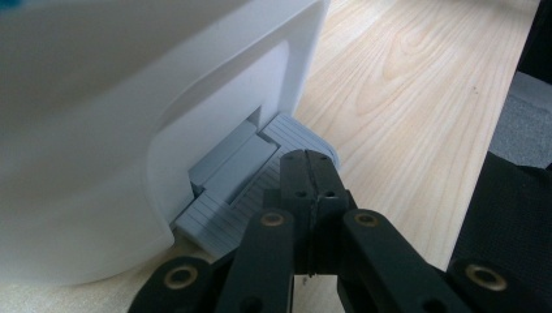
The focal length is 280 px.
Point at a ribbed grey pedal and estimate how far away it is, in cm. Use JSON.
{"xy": [214, 219], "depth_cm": 9.4}
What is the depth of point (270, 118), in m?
0.122
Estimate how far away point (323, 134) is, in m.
0.156
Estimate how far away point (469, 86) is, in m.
0.197
